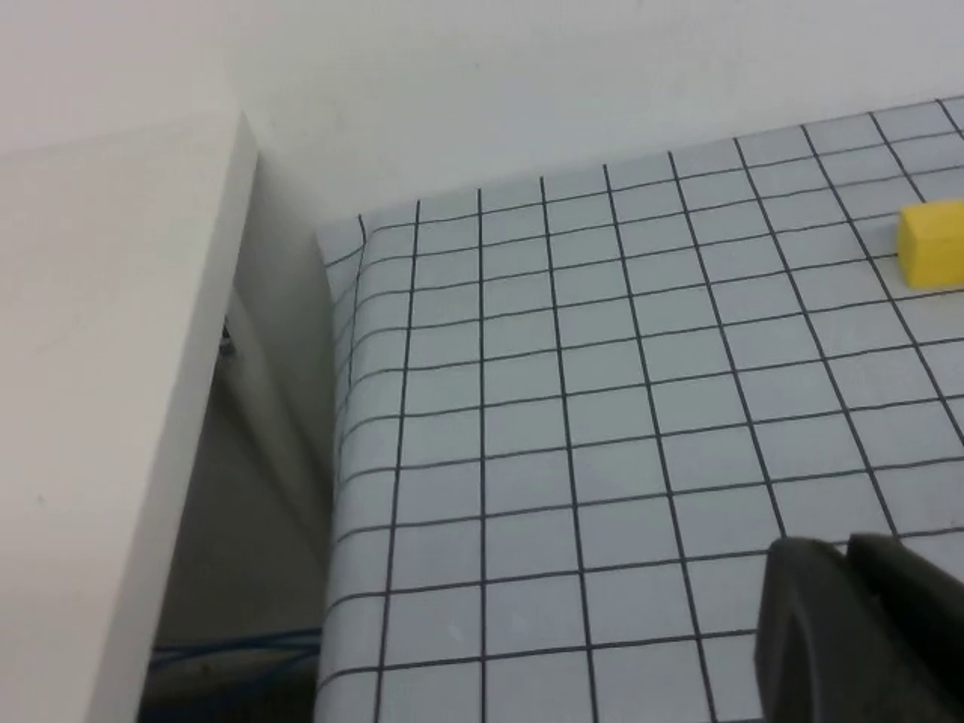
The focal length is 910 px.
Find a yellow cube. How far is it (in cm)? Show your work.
Location: (934, 246)
Edge pixels: (929, 202), (929, 289)
Apparent span = 289 − 202 = 87 px
Physical span ≈ 5.2 cm
Distance = focal length × physical span ÷ apparent span = 910 × 5.2 ÷ 87 = 54.4 cm
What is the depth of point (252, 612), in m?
1.045
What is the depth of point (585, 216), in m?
0.679
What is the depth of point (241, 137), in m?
0.669
